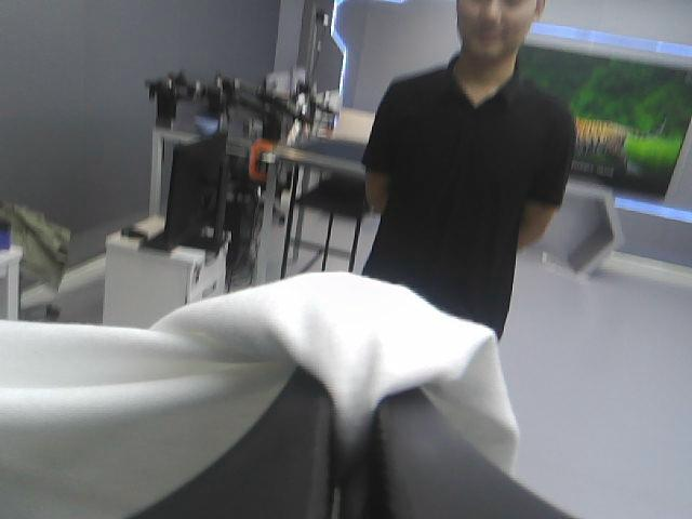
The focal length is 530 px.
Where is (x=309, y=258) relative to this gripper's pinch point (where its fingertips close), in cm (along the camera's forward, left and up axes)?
(356.6, 24.1, -13.8)

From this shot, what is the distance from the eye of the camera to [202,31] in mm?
3766

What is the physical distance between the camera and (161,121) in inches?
108.64

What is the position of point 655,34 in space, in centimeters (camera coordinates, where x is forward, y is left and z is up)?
(401.2, -231.7, 149.2)

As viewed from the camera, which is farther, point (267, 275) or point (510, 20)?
point (267, 275)

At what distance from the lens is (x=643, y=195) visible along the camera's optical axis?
4332mm

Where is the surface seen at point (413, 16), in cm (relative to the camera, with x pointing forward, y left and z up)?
(467.3, -60.1, 189.4)

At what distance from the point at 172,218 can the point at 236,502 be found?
2053mm

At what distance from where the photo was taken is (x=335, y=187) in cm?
285.1

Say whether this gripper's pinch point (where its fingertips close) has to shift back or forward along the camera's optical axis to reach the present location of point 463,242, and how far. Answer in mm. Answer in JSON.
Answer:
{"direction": "forward", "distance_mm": 1134}

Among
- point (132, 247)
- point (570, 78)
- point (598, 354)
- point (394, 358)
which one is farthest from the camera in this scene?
point (570, 78)

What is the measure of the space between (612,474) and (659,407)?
802 mm

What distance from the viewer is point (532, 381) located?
9.374 feet

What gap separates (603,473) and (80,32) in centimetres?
318.5

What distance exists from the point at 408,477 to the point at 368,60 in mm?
5024

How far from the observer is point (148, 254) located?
88.09 inches

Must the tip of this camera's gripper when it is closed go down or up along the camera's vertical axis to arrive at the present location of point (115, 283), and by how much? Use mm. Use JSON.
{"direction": "down", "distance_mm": 180}

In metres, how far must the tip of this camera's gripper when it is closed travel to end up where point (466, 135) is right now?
1.14

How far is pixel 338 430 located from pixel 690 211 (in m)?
5.15

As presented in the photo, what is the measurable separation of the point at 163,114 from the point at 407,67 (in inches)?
105.10

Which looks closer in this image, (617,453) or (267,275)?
(617,453)

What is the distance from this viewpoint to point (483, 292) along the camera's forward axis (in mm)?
1284

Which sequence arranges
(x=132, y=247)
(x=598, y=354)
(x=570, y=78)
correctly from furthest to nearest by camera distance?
(x=570, y=78) → (x=598, y=354) → (x=132, y=247)

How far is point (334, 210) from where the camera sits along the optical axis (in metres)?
2.71

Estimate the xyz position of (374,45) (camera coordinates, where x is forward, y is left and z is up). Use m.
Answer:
(4.787, -0.269, 1.683)

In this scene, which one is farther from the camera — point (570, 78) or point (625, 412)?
point (570, 78)

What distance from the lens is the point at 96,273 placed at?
3.28 meters
